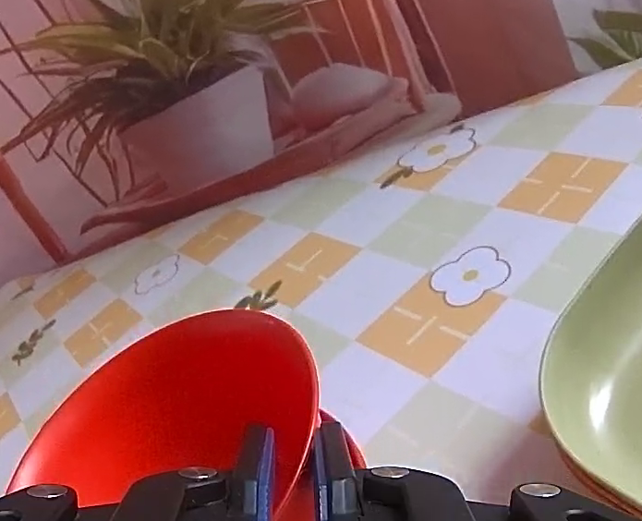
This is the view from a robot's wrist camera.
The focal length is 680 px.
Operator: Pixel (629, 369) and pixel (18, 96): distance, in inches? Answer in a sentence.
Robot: It comes to 21 in.
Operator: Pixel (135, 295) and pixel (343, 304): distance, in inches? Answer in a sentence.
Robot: It comes to 8 in.
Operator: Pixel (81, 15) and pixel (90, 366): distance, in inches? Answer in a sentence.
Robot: It comes to 12 in.
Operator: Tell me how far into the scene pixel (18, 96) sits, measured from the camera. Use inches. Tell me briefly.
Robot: Approximately 22 in.
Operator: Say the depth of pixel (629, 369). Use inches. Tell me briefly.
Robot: Estimated at 9 in.
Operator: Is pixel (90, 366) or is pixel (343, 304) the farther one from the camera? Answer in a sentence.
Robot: Pixel (90, 366) is further away.
